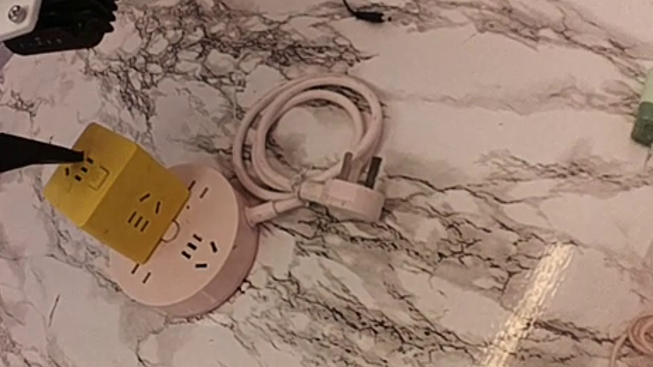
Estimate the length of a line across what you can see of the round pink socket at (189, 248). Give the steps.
Real size ~ 9.2 cm
Edge pixels: (149, 307), (233, 186)
Size in pixels = sqrt((233 - 149)**2 + (307 - 186)**2) = 147 px
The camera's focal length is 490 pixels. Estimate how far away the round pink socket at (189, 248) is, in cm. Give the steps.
Distance from the camera = focal length * real size / size in pixels = 490 * 9.2 / 147 = 30.7 cm
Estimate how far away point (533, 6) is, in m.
0.32
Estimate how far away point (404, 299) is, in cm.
25.8
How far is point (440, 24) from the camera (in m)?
0.34
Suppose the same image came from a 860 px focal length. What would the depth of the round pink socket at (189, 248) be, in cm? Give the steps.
Distance from the camera = focal length * real size / size in pixels = 860 * 9.2 / 147 = 53.8 cm
